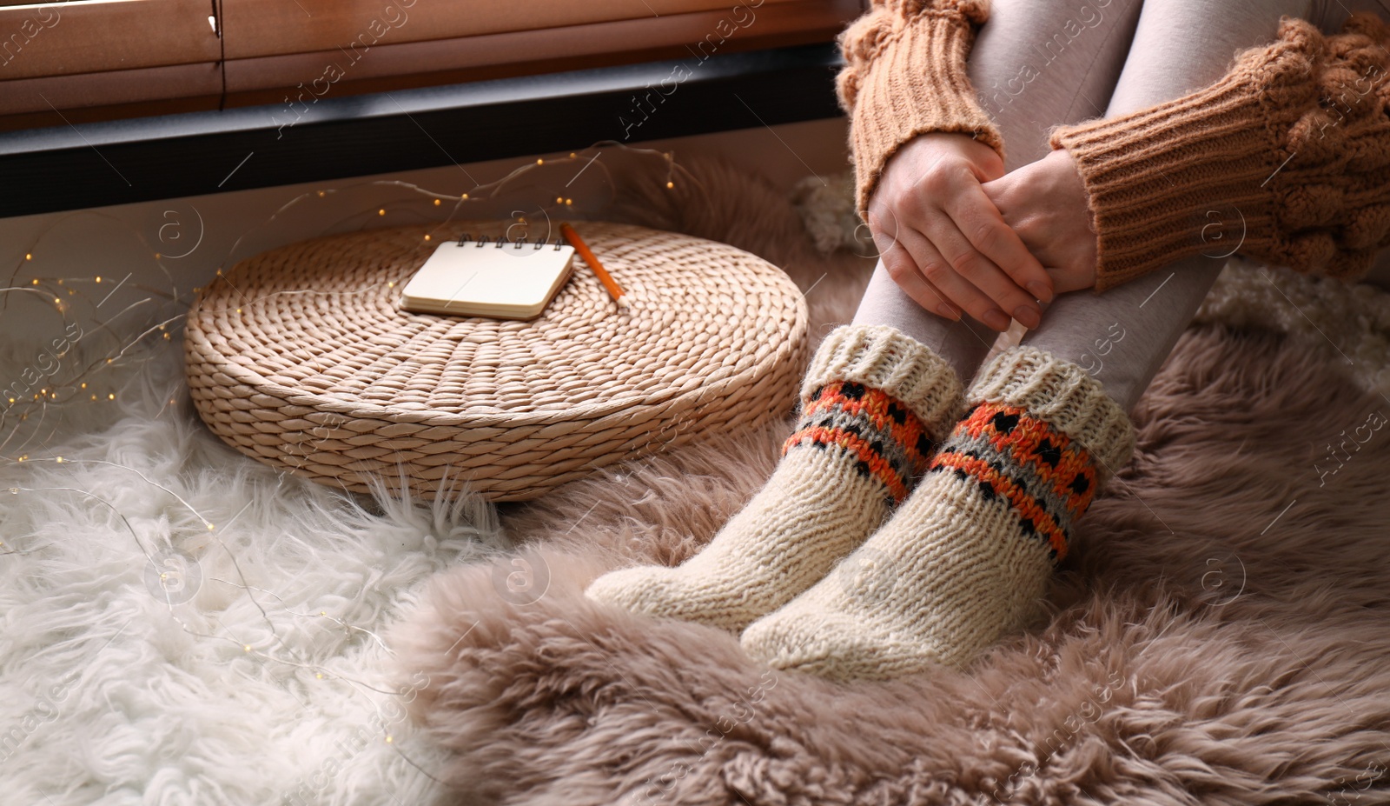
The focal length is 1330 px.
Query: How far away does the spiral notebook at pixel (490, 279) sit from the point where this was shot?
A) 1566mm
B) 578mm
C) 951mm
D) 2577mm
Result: C
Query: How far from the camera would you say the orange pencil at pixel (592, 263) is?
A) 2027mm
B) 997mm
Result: B
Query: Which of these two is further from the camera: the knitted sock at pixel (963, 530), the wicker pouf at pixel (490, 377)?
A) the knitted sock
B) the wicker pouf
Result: B
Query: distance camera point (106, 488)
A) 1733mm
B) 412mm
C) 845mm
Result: C
